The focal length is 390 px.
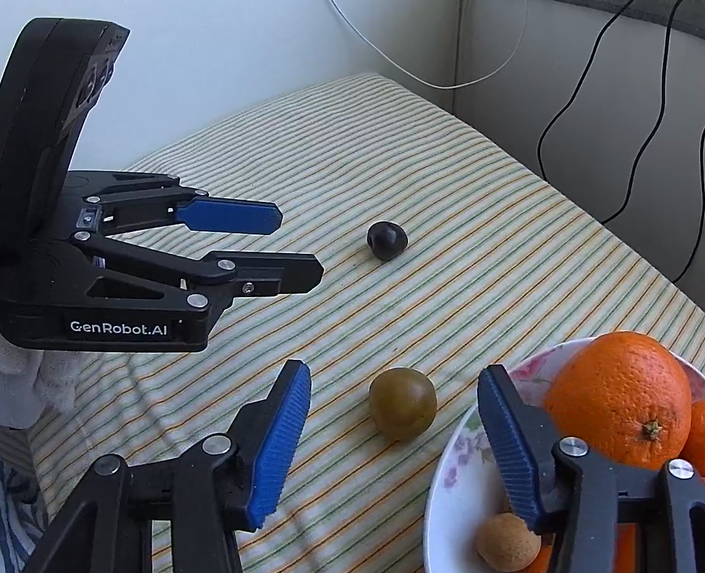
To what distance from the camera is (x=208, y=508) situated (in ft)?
0.195

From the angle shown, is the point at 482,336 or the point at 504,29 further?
the point at 504,29

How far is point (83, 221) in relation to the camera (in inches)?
5.30

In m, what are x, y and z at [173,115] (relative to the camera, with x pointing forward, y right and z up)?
(0.342, -0.190, 0.174)

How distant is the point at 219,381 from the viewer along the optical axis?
7.83 inches

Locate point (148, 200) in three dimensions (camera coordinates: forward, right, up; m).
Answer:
(0.169, -0.102, 0.041)

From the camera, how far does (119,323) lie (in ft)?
0.334

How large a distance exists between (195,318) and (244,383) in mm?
95

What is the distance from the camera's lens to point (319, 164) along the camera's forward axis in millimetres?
307

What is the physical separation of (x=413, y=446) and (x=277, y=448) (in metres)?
0.106

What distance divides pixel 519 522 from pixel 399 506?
5.9 centimetres

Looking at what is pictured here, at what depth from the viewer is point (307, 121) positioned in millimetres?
351

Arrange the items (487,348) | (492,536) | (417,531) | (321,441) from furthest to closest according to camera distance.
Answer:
(487,348) → (321,441) → (417,531) → (492,536)

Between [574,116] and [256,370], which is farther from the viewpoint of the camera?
[574,116]

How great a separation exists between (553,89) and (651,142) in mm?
131

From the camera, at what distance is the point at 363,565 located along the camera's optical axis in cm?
13.8

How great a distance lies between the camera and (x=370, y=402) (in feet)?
0.576

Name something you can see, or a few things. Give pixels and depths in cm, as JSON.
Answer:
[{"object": "greenish-brown fruit", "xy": [402, 402], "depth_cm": 16.2}]
